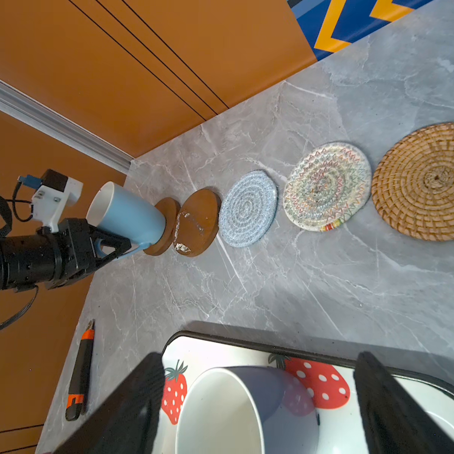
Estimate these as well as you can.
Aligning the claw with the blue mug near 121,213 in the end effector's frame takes 216 mm to the left and 83 mm down.
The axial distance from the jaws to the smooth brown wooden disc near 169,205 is 388 mm.
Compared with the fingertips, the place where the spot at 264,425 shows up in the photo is lower.
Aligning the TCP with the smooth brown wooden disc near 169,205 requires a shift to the left.
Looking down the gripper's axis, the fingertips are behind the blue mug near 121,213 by 299 mm.
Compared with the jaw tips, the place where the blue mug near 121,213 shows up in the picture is higher.
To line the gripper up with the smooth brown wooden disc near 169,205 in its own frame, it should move 174 mm to the left and 110 mm down.
